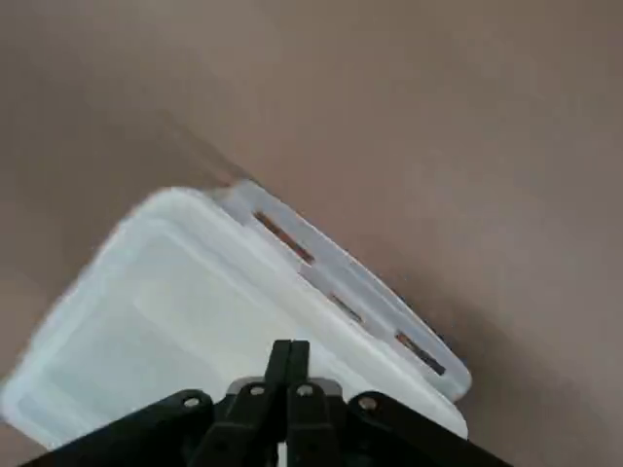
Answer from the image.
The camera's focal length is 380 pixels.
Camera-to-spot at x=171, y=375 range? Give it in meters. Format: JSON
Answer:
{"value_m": 0.204}
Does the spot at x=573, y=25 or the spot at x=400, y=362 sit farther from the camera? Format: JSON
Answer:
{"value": "spot at x=573, y=25"}
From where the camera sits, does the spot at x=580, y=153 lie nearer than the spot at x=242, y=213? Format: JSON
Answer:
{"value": false}
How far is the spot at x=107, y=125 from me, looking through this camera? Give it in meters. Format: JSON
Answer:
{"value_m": 0.285}
